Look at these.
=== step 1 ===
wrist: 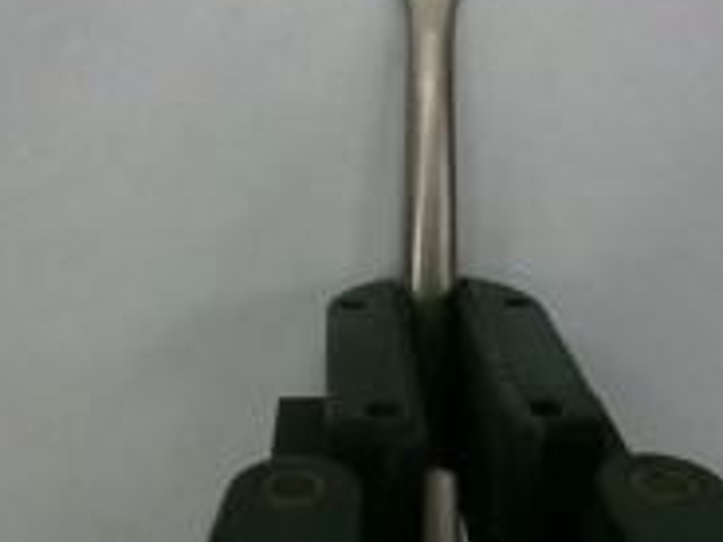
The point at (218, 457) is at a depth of 110 mm.
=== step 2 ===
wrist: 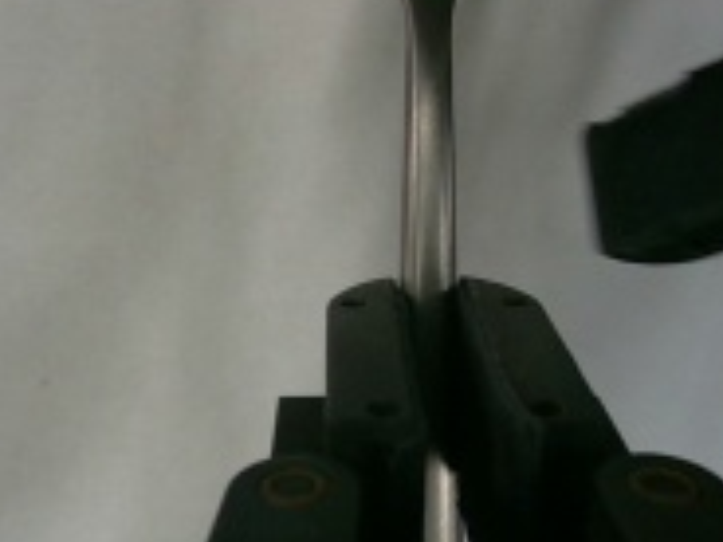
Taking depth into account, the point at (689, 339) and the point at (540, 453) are 124 mm apart.
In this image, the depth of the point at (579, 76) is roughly 168 mm.
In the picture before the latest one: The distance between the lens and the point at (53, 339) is 107 mm.
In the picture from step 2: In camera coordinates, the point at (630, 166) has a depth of 110 mm.
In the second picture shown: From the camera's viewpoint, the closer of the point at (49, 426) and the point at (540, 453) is the point at (540, 453).
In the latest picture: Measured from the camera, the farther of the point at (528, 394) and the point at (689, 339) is the point at (689, 339).
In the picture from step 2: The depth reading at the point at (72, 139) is 152 mm.
